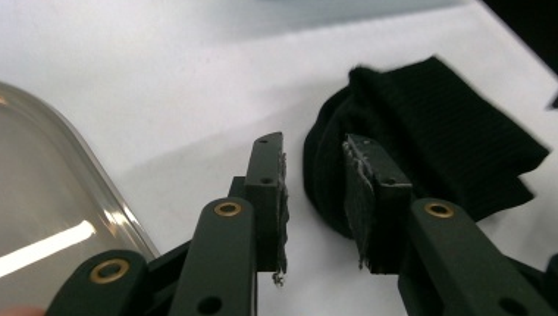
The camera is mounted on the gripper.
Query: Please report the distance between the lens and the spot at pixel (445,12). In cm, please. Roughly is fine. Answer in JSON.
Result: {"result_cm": 31}
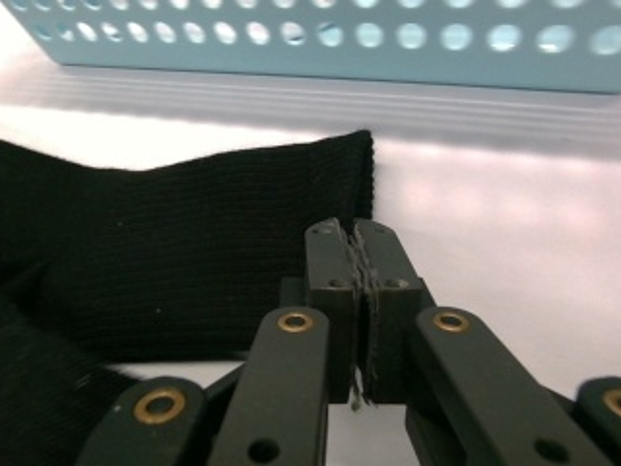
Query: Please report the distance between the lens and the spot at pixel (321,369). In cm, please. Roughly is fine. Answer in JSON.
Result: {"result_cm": 6}
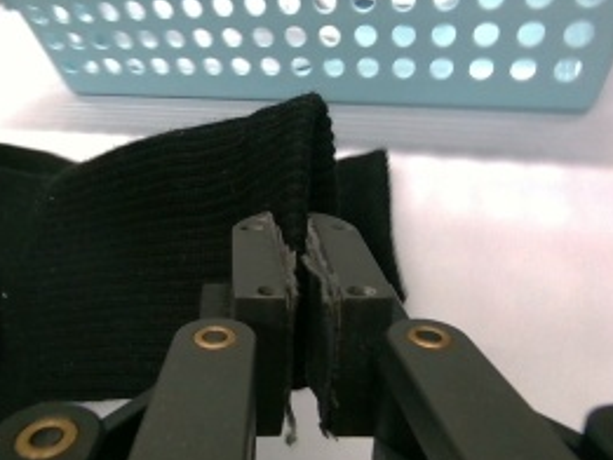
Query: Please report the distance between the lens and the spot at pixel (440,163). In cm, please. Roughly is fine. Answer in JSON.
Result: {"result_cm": 21}
